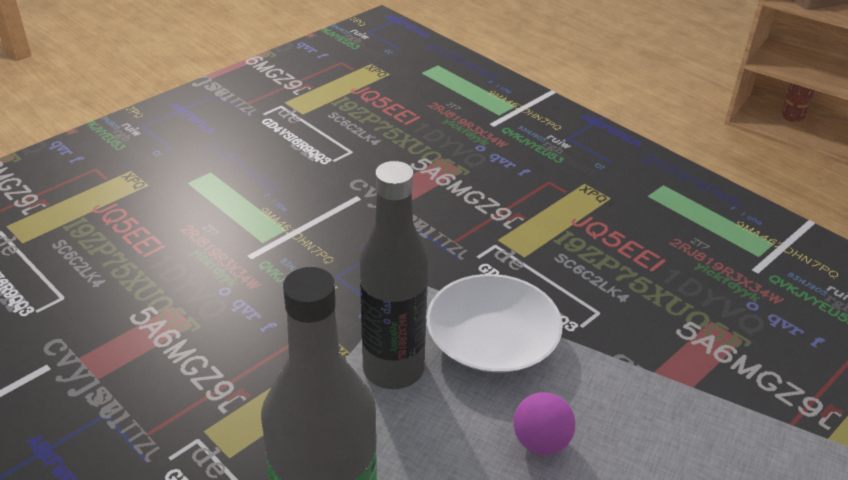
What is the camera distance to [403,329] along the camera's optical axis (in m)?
0.811

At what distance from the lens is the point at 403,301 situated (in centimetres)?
78.9

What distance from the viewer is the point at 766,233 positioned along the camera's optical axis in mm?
1055

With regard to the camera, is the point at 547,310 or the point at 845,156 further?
the point at 845,156

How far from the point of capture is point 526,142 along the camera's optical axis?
118.5 centimetres

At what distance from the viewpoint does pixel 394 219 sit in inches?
29.42

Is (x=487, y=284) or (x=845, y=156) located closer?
(x=487, y=284)

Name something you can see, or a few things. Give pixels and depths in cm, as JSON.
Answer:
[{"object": "bottle", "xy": [393, 285], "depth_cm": 77.5}, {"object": "ball", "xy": [544, 423], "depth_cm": 77.5}]

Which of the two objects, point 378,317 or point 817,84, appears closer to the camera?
point 378,317

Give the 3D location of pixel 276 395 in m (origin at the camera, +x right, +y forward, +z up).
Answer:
(-0.094, 0.582, -0.099)

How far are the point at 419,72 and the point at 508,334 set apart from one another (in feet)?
1.742

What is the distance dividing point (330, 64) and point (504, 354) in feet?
1.991

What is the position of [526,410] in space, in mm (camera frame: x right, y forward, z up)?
(88, 786, -147)

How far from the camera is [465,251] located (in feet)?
3.339

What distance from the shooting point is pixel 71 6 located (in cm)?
285.1

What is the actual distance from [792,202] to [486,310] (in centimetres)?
148.6

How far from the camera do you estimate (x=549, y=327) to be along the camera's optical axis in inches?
35.64

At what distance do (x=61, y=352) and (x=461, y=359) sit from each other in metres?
0.389
